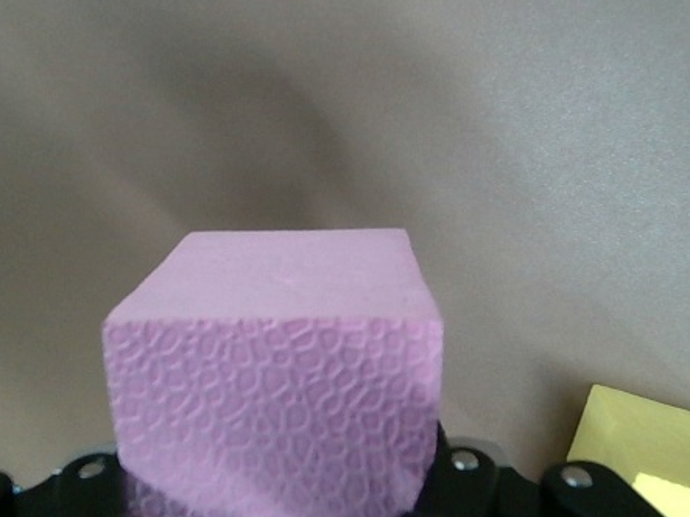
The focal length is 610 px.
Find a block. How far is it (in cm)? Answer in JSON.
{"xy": [274, 358], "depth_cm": 10.7}
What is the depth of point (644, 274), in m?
0.252
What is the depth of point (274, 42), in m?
0.263
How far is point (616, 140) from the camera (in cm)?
24.5
